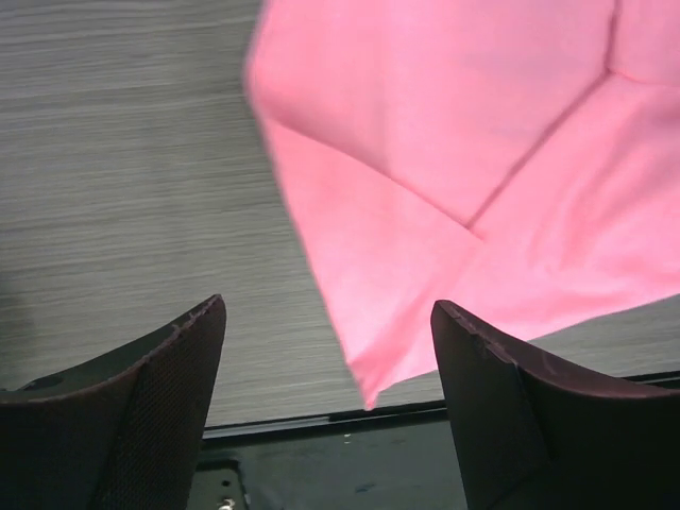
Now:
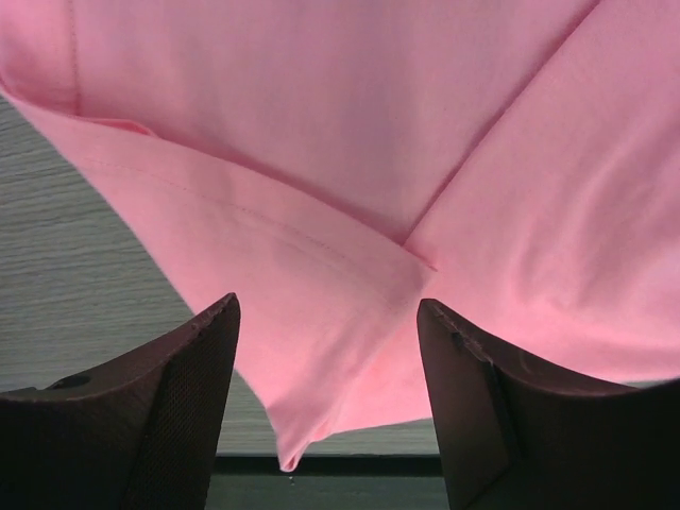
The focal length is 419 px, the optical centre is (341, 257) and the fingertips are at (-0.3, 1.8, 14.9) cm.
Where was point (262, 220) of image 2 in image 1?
[382, 209]
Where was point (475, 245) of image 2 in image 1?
[508, 230]
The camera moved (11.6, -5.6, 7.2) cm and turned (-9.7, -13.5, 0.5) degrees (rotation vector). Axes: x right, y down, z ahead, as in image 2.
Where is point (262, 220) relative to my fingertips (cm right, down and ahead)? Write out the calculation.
Match in image 1: (382, 209)
Lens distortion: small
Without the rotation = (382, 209) rotated by (9.7, 13.5, -0.5) degrees = (489, 129)
Shift in x = 489 - 262 = 227 px
Pixels from centre = 489 - 341 = 148 px
Depth = (focal length * move right - pixels from centre * move ahead) / shift = (419 * 11.6 - 148 * 7.2) / 227 = (4860.4 - 1065.6) / 227 = 3794.8 / 227 = 16.7 cm
Right of the camera = (x - centre x) * depth / focal length = (262 - 341) * 16.7 / 419 = -3.1 cm
Down from the camera = (y - centre y) * depth / focal length = (220 - 257) * 16.7 / 419 = -1.5 cm
Offset = (right, down, depth) - fingertips = (-3.1, -1.5, 16.7) - (-0.3, 1.8, 14.9) = (-2.8, -3.3, 1.8) cm
Would the fingertips close on that exact spot? no
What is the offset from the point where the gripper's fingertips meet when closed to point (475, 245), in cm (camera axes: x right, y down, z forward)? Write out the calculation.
Match in image 1: (508, 230)
Lens distortion: small
Without the rotation = (508, 230) rotated by (9.7, 13.5, -0.5) degrees = (644, 146)
Shift in x = 644 - 475 = 169 px
Pixels from centre = 644 - 341 = 303 px
Depth = (focal length * move right - pixels from centre * move ahead) / shift = (419 * 11.6 - 303 * 7.2) / 169 = (4860.4 - 2181.6) / 169 = 2678.8 / 169 = 15.9 cm
Right of the camera = (x - centre x) * depth / focal length = (475 - 341) * 15.9 / 419 = 5.1 cm
Down from the camera = (y - centre y) * depth / focal length = (245 - 257) * 15.9 / 419 = -0.5 cm
Offset = (right, down, depth) - fingertips = (5.1, -0.5, 15.9) - (-0.3, 1.8, 14.9) = (5.4, -2.3, 1.0) cm
Would the fingertips close on that exact spot? no
